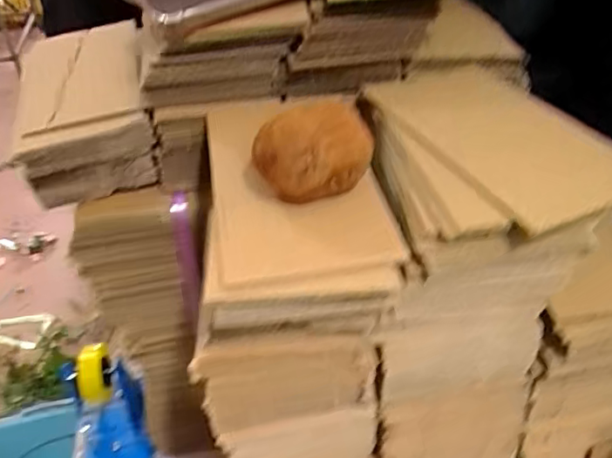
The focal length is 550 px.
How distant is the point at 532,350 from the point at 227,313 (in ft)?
0.52

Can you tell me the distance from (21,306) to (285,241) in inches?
89.93

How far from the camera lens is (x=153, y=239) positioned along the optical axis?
1.258 feet

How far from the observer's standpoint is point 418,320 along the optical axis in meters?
0.26

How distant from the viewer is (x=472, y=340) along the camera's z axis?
0.27 m

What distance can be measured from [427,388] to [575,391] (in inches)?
3.70

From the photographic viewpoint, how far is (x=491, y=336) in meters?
0.27

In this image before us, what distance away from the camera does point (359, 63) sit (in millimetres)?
333

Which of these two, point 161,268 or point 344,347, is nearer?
point 344,347

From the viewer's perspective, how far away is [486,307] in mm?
263

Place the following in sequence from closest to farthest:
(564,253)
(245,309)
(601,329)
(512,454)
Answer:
(245,309), (564,253), (601,329), (512,454)

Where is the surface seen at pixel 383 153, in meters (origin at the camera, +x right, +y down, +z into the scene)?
(0.042, -0.041, 0.303)

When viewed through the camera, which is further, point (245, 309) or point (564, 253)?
point (564, 253)

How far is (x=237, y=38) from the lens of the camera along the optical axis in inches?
12.21

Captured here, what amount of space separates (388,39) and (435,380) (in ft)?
0.66

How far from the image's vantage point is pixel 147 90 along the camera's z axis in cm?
32.3

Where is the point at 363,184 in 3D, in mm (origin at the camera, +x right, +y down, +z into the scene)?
(30, -24, 291)

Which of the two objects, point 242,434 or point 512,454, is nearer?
point 242,434

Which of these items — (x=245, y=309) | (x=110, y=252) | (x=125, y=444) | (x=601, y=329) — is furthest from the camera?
(x=125, y=444)

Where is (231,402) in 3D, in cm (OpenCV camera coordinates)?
(-3.6, 8.5, 26.9)

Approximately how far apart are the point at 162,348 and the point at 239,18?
26.2cm

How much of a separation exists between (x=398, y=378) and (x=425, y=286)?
0.181 ft

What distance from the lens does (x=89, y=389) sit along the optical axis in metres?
0.48
